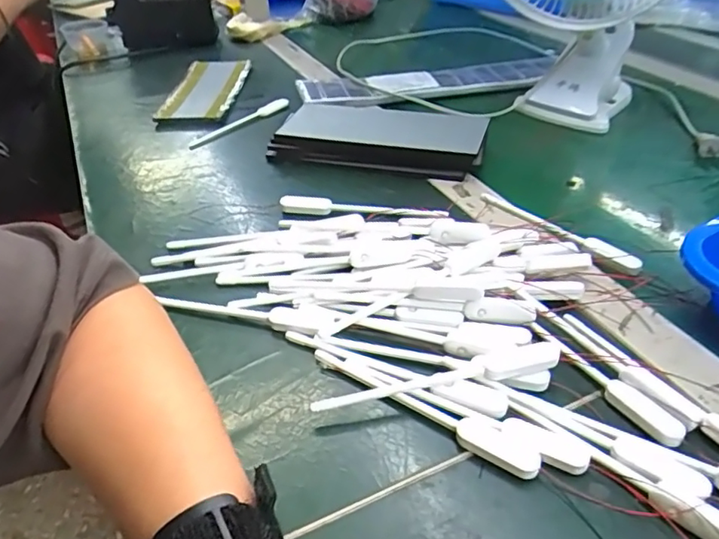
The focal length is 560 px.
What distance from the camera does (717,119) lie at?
0.625 meters

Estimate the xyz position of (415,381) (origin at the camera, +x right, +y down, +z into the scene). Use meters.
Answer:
(0.033, 0.066, 0.331)

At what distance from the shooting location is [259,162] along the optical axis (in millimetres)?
586

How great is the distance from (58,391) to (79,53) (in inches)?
29.32

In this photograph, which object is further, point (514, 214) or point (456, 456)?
point (514, 214)

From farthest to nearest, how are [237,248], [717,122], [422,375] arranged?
[717,122], [237,248], [422,375]

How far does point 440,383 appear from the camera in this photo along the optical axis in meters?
0.327

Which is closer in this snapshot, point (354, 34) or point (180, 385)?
point (180, 385)

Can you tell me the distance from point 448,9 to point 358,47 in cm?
33.6

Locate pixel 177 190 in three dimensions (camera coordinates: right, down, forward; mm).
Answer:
(-172, -75, 535)

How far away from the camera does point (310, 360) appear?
1.180 feet

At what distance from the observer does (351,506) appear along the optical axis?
28.6 centimetres

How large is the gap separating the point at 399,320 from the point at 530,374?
91 millimetres

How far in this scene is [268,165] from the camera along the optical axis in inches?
22.55

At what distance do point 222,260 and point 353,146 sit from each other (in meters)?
0.189

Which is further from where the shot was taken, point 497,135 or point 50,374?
point 497,135

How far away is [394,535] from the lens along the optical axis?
272 millimetres

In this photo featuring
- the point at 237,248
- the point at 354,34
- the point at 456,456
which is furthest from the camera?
the point at 354,34

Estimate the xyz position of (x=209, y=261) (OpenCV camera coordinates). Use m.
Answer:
(-0.116, -0.006, 0.436)

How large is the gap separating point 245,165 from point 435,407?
14.31 inches

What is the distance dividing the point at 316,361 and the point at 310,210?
0.174 meters

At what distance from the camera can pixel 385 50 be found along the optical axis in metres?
0.908

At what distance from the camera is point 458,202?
0.500 meters
